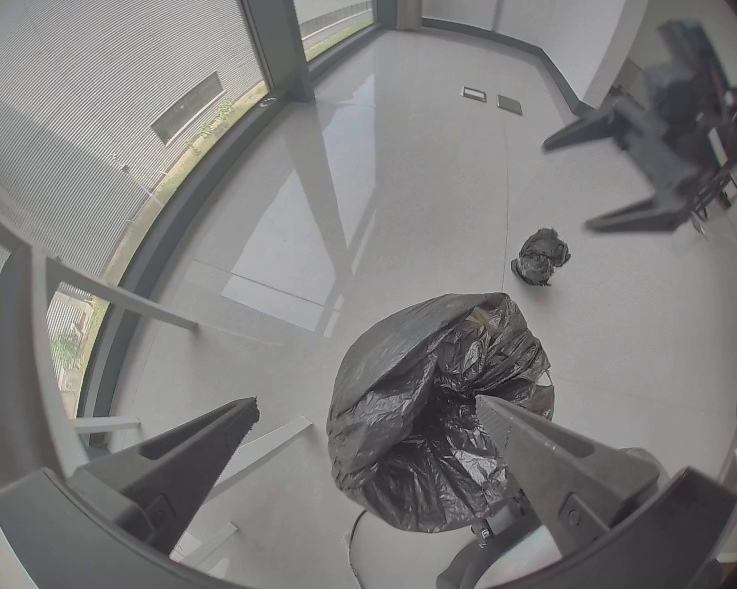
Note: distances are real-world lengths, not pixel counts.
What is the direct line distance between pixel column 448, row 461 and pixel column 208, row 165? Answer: 929 mm
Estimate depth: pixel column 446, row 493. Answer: 208 mm
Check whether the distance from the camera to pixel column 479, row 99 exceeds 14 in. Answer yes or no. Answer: yes
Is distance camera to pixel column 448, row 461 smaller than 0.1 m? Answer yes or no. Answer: no
